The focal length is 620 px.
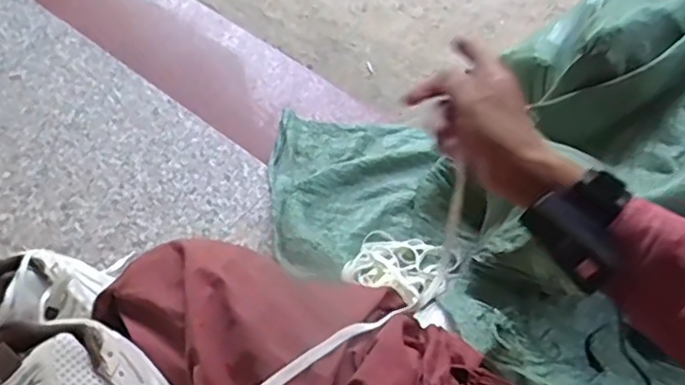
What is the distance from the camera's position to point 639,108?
83.0cm

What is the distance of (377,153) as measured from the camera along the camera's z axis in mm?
1057

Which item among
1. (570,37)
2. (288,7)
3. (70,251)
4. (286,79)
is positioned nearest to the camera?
(70,251)

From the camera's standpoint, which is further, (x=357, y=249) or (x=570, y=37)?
(x=570, y=37)

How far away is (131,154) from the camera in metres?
1.058

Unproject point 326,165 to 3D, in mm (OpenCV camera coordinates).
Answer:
(-27, -45, 1043)

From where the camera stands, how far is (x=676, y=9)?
2.734ft

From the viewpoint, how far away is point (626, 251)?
437mm

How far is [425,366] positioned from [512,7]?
45.31 inches

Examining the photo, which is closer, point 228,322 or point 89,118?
point 228,322

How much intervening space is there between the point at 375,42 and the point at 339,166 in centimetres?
40.9

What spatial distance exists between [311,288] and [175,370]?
134 mm

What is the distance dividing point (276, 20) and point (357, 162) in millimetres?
438

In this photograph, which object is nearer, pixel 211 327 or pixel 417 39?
pixel 211 327

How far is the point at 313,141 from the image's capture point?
108.4 cm

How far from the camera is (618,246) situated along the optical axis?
43.8 cm

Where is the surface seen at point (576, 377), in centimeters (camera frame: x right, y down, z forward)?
(29.7, 23.5, 81.2)

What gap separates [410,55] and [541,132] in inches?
18.64

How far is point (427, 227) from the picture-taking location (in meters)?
0.982

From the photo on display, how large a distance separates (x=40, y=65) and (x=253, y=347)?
963 millimetres

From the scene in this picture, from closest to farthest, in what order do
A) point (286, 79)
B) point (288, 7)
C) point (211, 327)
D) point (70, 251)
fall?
1. point (211, 327)
2. point (70, 251)
3. point (286, 79)
4. point (288, 7)

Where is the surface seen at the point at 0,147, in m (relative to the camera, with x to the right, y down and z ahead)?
(-0.595, -0.078, 1.058)

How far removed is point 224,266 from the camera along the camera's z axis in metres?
0.484
